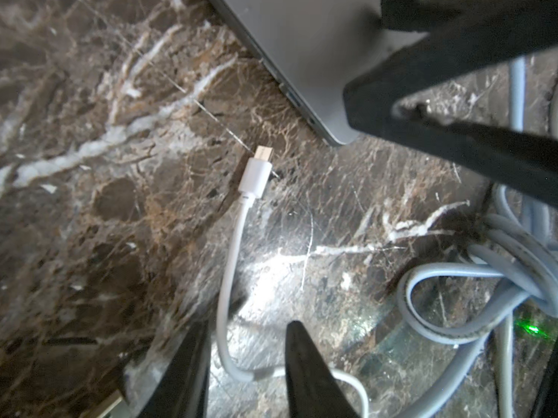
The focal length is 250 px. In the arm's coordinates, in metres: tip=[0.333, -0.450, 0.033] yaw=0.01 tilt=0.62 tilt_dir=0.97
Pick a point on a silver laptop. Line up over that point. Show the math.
Silver laptop: pixel (303, 14)
Spot straight below the gripper: (230, 314)
Offset right in the image ≈ 0.028 m
Offset up in the image ≈ 0.125 m
Image right, in the arm's axes = (cos(yaw), sin(yaw)) = (cos(0.01), sin(0.01)) = (1.000, 0.010)
Image up, in the arm's axes = (-sin(yaw), cos(yaw)) = (-0.010, 1.000)
Move = offset right × image right + offset up × image up = 0.028 × (1.000, 0.010) + 0.125 × (-0.010, 1.000) = (0.027, 0.125) m
Goal = tip + move = (0.333, -0.450) + (0.027, 0.125) = (0.360, -0.325) m
Distance to move = √(0.027² + 0.125²) = 0.128 m
Lined up before the move (within 0.02 m)? 0.128 ≥ 0.02, so no
